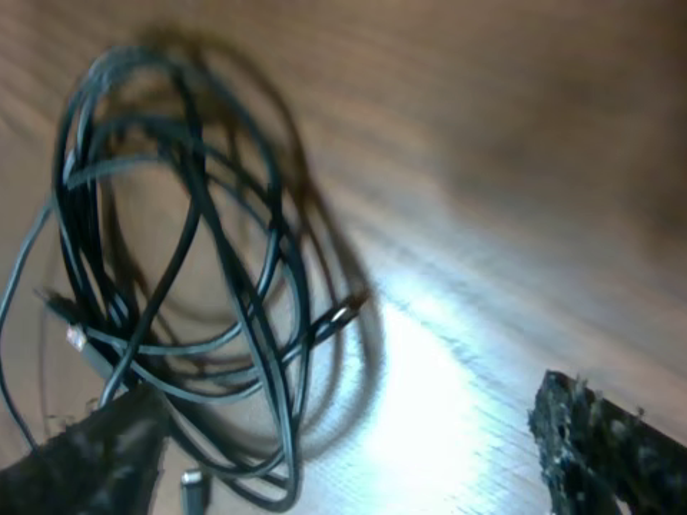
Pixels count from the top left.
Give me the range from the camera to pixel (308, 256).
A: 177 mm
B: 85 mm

A

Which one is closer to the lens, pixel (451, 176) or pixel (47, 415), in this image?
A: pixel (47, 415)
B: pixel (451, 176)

B

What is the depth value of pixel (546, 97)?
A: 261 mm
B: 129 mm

B

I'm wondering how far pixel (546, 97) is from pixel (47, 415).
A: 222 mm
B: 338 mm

B

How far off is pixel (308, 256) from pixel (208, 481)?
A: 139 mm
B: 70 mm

A

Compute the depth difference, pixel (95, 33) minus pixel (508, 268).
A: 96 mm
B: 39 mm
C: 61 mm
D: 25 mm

C

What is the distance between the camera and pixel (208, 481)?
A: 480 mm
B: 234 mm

B

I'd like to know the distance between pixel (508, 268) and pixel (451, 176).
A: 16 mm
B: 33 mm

B

